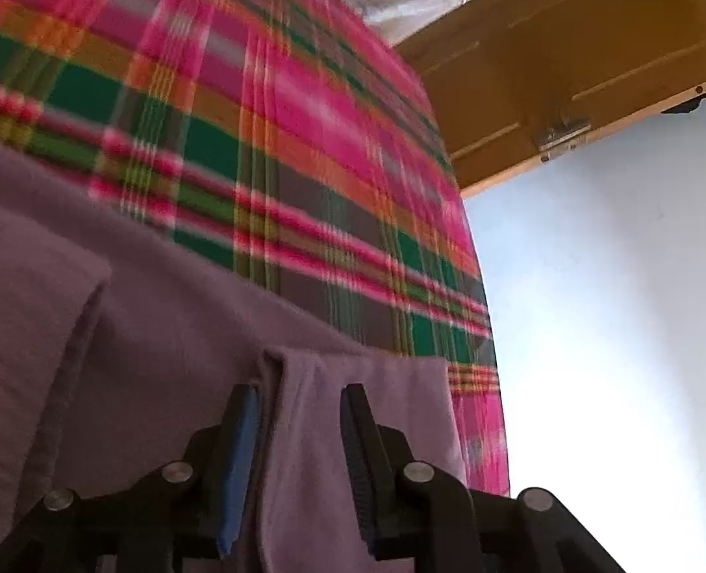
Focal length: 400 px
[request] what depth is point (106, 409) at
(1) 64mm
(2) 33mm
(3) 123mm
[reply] (3) 123mm
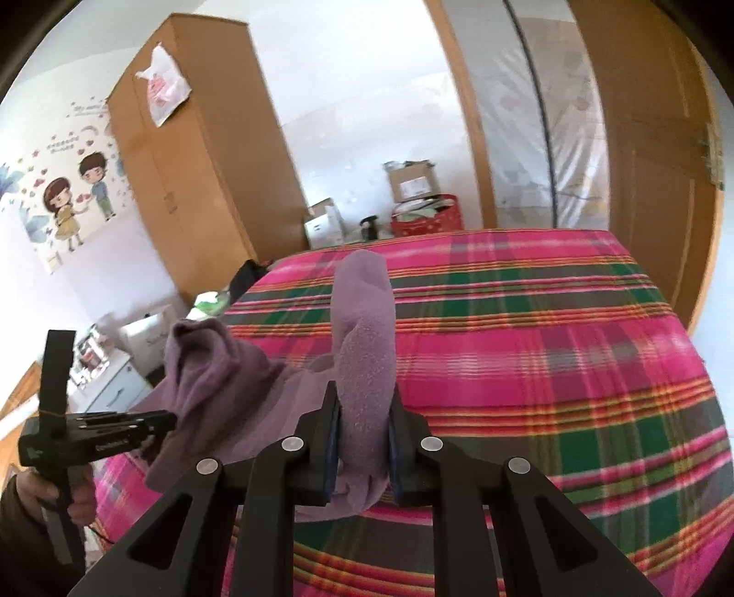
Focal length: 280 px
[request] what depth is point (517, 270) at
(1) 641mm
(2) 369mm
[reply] (2) 369mm
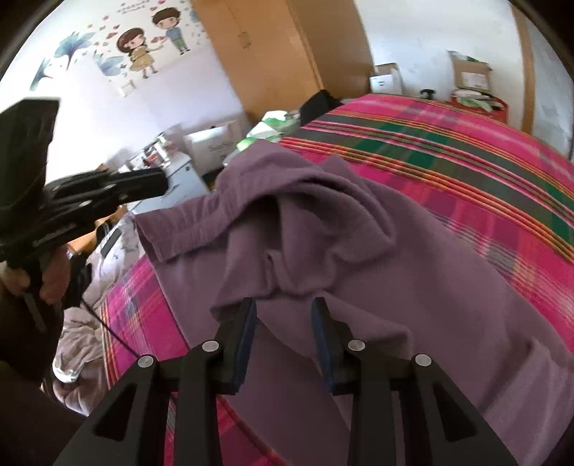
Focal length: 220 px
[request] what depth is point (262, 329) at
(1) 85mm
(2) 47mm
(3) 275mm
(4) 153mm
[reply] (4) 153mm
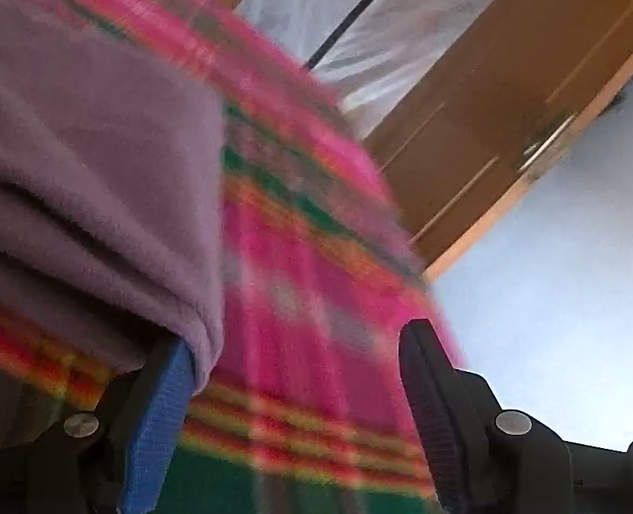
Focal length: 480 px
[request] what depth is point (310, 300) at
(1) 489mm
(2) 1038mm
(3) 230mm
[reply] (3) 230mm
